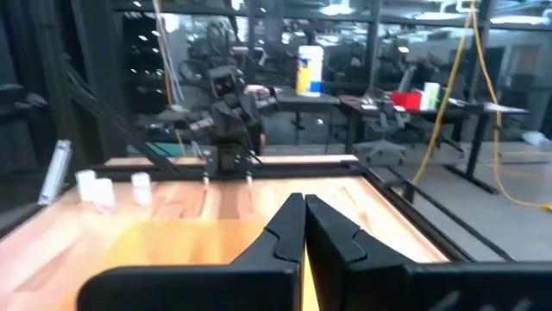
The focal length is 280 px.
What is the distance between the camera and the spot at (x=525, y=79) in centimeters? Tell me briefly.
Maybe 371 cm.

Which has the larger distance to the camera, the spot at (x=487, y=103) or the spot at (x=90, y=62)? Answer in a sentence.
The spot at (x=487, y=103) is further.

Answer this for the image: the spot at (x=88, y=52) closer to the camera than the spot at (x=378, y=147)? (yes/no)
Yes

Where along the depth axis is the spot at (x=436, y=34), counting from the camera in centimeters? Answer in a sentence.
I'd estimate 344 cm.

What's the depth of the spot at (x=148, y=193) in this frame in centimeters? Tell me briefly.
Roughly 61 cm.

How far off is the spot at (x=525, y=79) from the spot at (x=378, y=147) in centimeters? Tell me briefly.
Approximately 235 cm.

